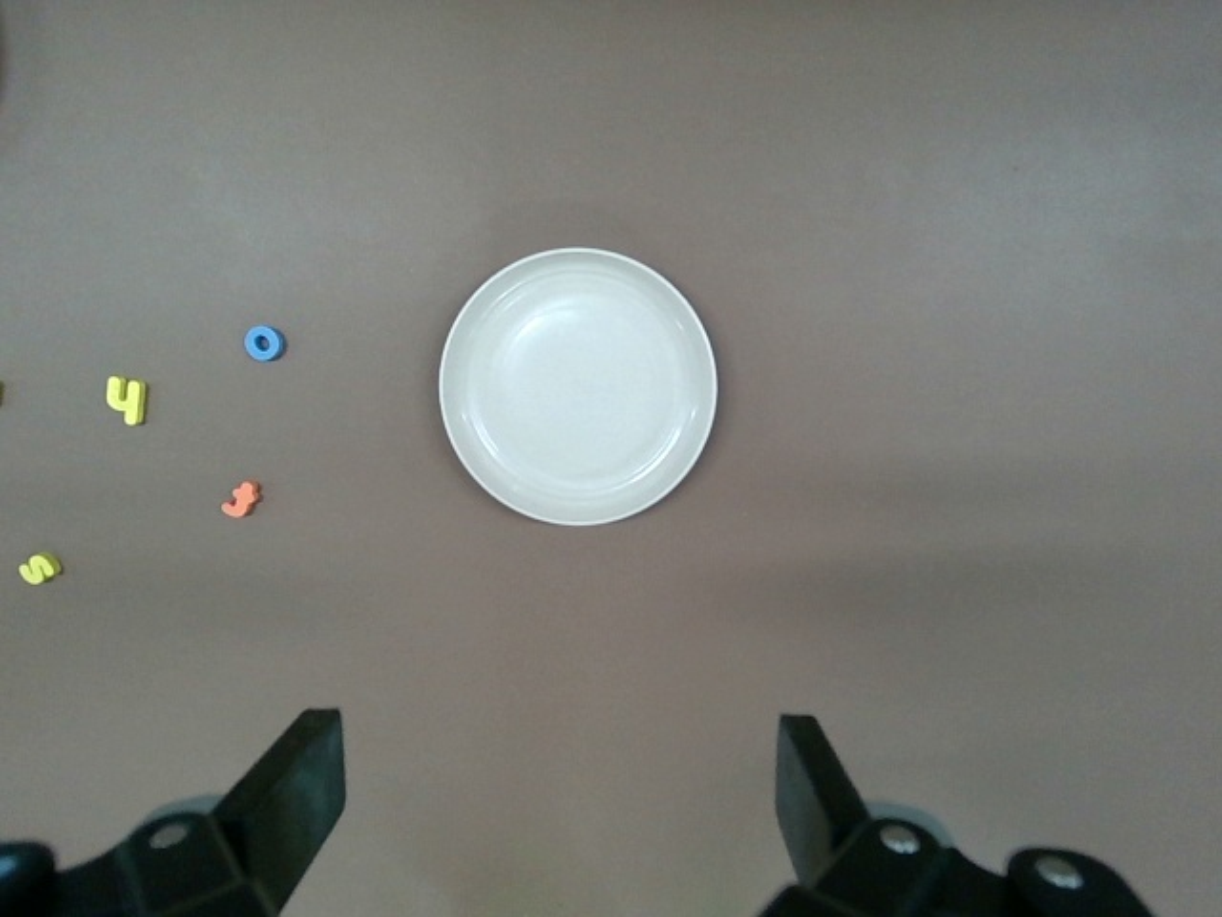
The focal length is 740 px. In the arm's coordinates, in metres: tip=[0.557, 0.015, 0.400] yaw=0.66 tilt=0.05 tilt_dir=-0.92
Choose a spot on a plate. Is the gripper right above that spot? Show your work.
Plate: pixel (579, 371)
Spot straight below the gripper: (596, 454)
Error right in the picture ≈ -0.013 m
Error up in the picture ≈ 0.062 m
Picture right, in the arm's axes = (cos(yaw), sin(yaw)) = (cos(0.66), sin(0.66)) = (0.790, 0.613)
Picture up, in the arm's axes = (-sin(yaw), cos(yaw)) = (-0.613, 0.790)
Move = error right × picture right + error up × picture up = -0.013 × (0.790, 0.613) + 0.062 × (-0.613, 0.790) = (-0.048, 0.041) m
Target = tip + move = (0.557, 0.015) + (-0.048, 0.041) = (0.509, 0.056) m
Length of the move = √((-0.048)² + 0.041²) = 0.063 m
Lined up (within 0.02 m)? 0.063 ≥ 0.02, so no
